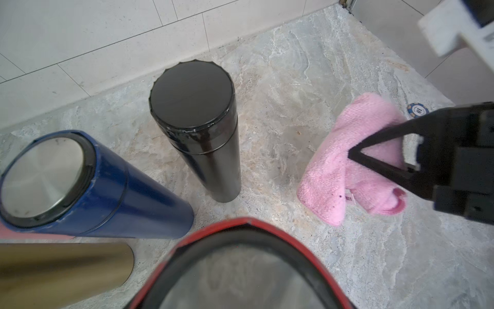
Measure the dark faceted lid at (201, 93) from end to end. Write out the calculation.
Real size ≈ 6.0 cm
Opposite edges: (150, 95), (234, 93)
Size in the image = √((234 - 150)² + (95 - 93)²) = 84 px
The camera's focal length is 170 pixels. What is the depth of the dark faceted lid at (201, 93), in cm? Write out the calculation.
Distance = focal length × real size / size in the image = 170 × 6.0 / 84 = 12.1 cm
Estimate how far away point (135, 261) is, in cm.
28.5
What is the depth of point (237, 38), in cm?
47.7
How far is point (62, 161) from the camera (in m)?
0.108
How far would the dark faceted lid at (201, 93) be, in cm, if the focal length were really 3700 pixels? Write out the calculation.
Distance = focal length × real size / size in the image = 3700 × 6.0 / 84 = 264.3 cm
